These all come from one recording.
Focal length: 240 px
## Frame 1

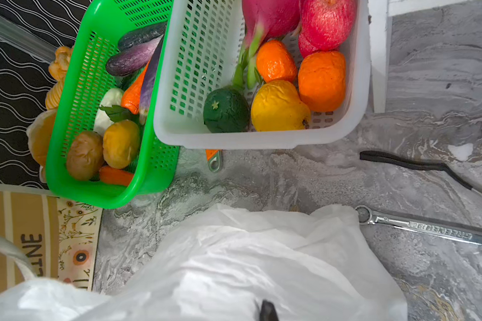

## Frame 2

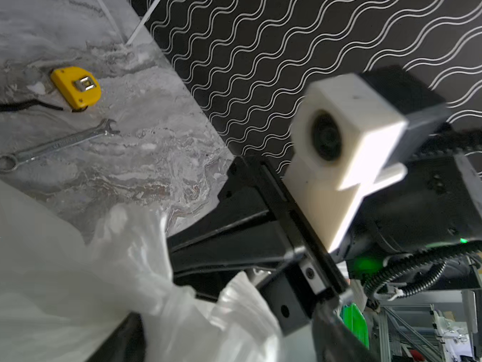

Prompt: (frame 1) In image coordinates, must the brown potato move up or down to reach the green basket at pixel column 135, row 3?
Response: up

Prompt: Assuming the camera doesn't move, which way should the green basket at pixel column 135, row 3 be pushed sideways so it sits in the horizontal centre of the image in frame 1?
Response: right

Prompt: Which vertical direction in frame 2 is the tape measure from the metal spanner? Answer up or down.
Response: up

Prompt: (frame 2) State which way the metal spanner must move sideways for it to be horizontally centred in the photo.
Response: right

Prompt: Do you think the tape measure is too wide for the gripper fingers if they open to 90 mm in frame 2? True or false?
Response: false

